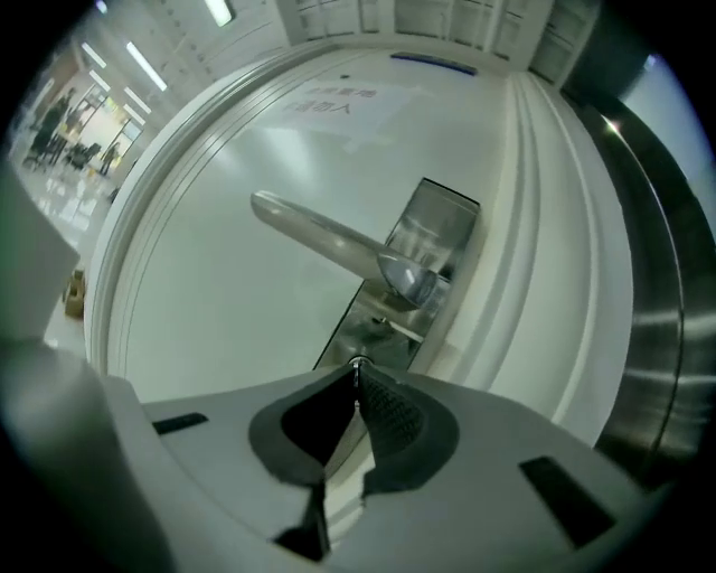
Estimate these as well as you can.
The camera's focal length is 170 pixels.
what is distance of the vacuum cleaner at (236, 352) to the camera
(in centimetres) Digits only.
not in view

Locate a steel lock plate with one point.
(375, 326)

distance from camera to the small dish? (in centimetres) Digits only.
no small dish visible

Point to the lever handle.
(326, 241)

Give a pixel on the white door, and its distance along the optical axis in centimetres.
(214, 326), 16.3cm

